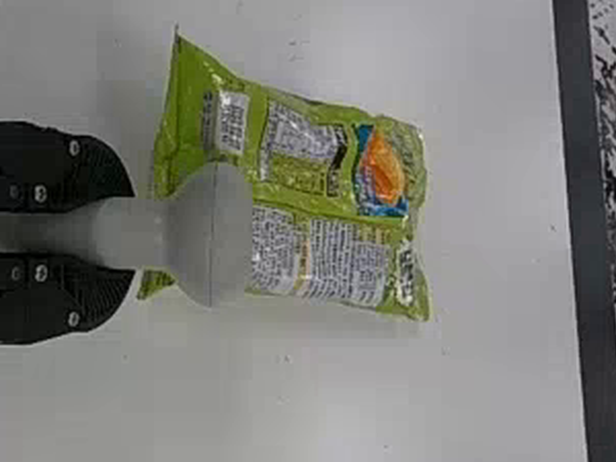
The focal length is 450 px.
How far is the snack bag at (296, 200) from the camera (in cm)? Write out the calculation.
Physical size: about 13.8 cm
Edge pixels: (279, 293), (315, 102)
Apparent size = sqrt((315 - 279)^2 + (293 - 102)^2) = 194 px
Depth = focal length * physical size / apparent size = 450 * 13.8 / 194 = 32.0 cm
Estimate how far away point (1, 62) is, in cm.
26.5
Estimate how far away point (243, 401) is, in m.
0.307
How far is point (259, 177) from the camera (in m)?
0.284
